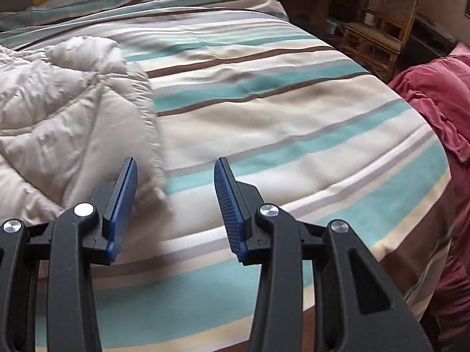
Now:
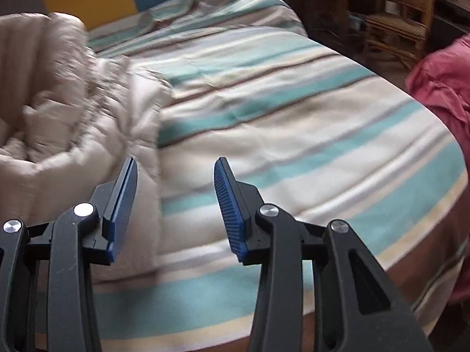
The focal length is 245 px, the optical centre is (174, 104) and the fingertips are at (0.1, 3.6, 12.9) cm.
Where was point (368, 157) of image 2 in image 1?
[375, 141]
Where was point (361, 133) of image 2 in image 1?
[366, 120]
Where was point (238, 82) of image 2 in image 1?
[245, 58]
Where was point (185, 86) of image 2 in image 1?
[189, 55]
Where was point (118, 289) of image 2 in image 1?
[118, 283]
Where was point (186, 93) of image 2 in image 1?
[191, 62]
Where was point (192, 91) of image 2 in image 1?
[198, 61]
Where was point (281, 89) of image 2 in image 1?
[289, 71]
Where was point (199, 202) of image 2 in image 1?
[206, 180]
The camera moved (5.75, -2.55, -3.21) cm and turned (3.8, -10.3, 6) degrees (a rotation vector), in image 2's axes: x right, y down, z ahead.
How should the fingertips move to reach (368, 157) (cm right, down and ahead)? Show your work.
Same point in image 1: (375, 141)
Lens distortion: too large to triangulate
Depth by eye ≈ 17.6 cm
Right of the camera ≈ 18.7 cm
Down from the camera ≈ 5.2 cm
Offset = (right, down, depth) - fingertips = (18.7, 5.2, 17.6) - (0.1, 3.6, 12.9) = (18.6, 1.6, 4.7) cm
If I closed now, would that point be between the fingertips? no
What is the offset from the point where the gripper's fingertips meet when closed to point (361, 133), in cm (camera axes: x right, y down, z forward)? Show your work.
Same point in image 1: (366, 120)
Lens distortion: too large to triangulate
Depth by eye ≈ 20.6 cm
Right of the camera ≈ 20.3 cm
Down from the camera ≈ 3.1 cm
Offset = (right, down, depth) - fingertips = (20.3, 3.1, 20.6) - (0.1, 3.6, 12.9) = (20.2, -0.5, 7.7) cm
If I closed now, would that point be between the fingertips? no
